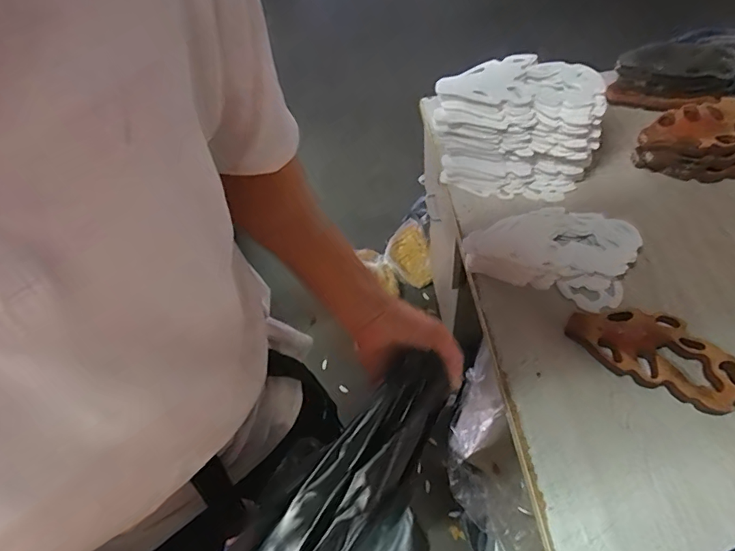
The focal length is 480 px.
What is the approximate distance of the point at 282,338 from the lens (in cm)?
59.6

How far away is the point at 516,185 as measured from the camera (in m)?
0.795

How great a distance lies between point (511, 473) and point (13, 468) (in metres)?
0.843

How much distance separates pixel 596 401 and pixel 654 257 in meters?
0.269

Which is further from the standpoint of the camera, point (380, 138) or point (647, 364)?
point (380, 138)

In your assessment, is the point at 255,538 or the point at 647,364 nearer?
the point at 255,538

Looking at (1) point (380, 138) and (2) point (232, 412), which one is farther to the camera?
(1) point (380, 138)

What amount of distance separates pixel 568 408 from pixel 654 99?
0.619 metres

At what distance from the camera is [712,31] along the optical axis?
1850 mm

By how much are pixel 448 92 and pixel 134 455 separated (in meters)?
0.590

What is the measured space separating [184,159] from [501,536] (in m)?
0.943

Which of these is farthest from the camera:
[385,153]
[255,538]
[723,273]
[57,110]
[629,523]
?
[385,153]

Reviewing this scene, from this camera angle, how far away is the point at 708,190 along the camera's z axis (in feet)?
2.555

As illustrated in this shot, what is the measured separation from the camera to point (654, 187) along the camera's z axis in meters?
0.789

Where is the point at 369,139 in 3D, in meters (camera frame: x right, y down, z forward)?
(0.014, -0.582, 2.045)

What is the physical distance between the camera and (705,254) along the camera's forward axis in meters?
0.713

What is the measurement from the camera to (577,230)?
2.279 ft

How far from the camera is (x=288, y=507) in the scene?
41.1 centimetres

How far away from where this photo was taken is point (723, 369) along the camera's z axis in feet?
1.913

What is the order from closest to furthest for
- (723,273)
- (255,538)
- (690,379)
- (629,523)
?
(255,538) → (629,523) → (690,379) → (723,273)

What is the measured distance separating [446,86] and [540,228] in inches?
9.90

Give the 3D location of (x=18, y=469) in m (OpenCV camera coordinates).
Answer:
(-0.179, 0.100, 0.261)

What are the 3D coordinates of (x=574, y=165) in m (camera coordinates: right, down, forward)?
(0.334, -0.177, 0.741)
